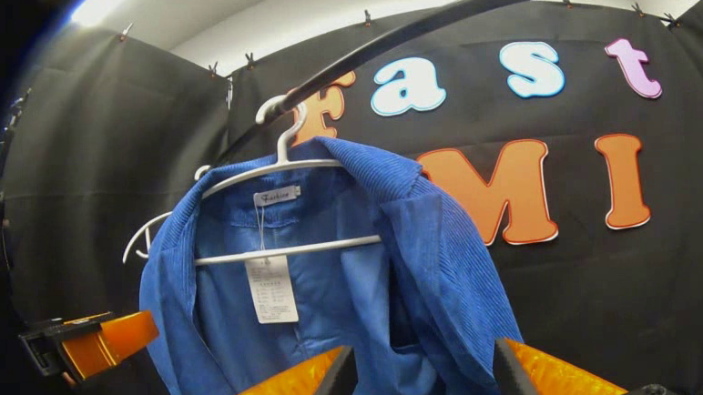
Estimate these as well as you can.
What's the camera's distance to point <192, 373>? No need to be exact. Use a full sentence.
The estimated depth of point <192, 373> from the camera is 28 centimeters.
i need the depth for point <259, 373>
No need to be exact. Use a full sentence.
Point <259, 373> has a depth from the camera of 33 centimeters.
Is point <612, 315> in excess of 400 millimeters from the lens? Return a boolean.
True
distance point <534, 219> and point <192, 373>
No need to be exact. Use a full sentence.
The direct distance between point <534, 219> and point <192, 373> works out to 85 centimeters.
